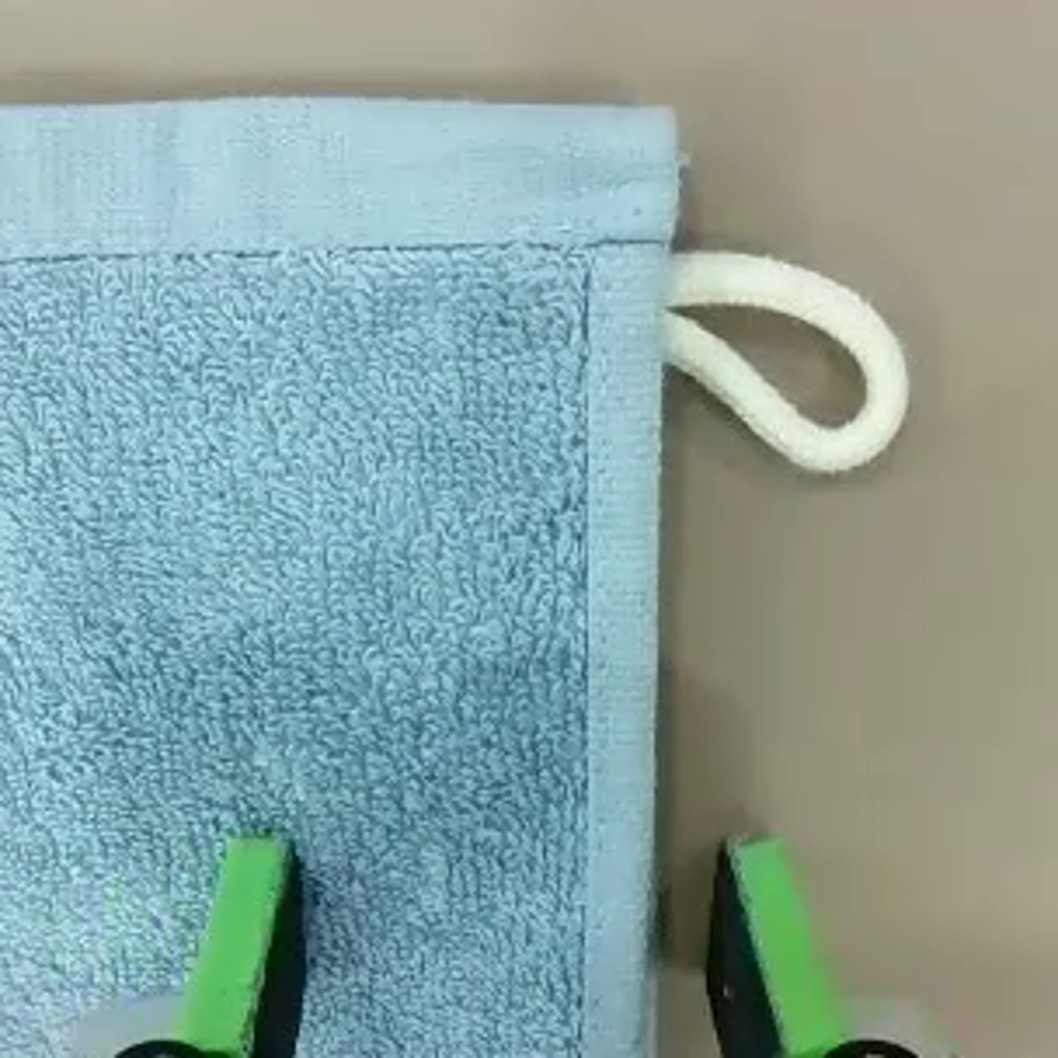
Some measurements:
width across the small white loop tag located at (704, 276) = 0.7 inches.
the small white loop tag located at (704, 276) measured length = 1.2 inches.
